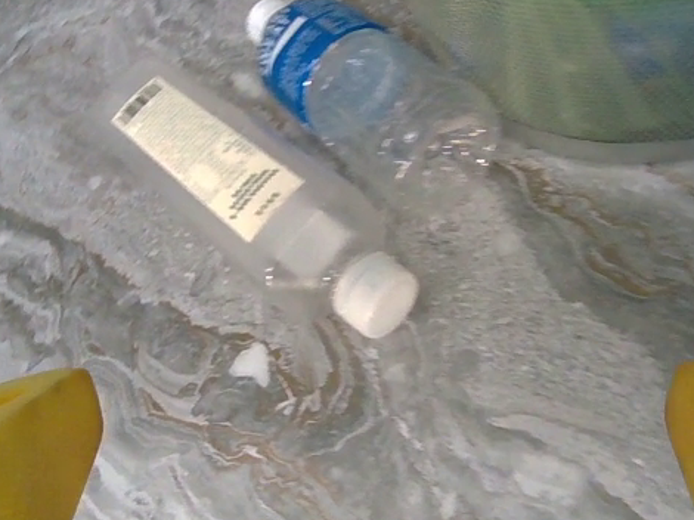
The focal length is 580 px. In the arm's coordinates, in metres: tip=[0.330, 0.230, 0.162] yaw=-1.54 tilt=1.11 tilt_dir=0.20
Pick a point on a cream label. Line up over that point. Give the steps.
Cream label: pixel (250, 182)
Where the gripper would land: (519, 502)
Error right in the image ≈ -0.083 m
Error up in the image ≈ 0.115 m
Image right, in the arm's axes = (cos(yaw), sin(yaw)) = (cos(-1.54), sin(-1.54)) = (0.031, -1.000)
Image up, in the arm's axes = (-sin(yaw), cos(yaw)) = (1.000, 0.031)
Move = error right * image right + error up * image up = -0.083 * (0.031, -1.000) + 0.115 * (1.000, 0.031) = (0.112, 0.087) m
Target = tip + move = (0.330, 0.230) + (0.112, 0.087) = (0.442, 0.317) m
Distance to move = sqrt(0.112^2 + 0.087^2) = 0.142 m
Already lined up (within 0.02 m)? 0.142 >= 0.02, so no
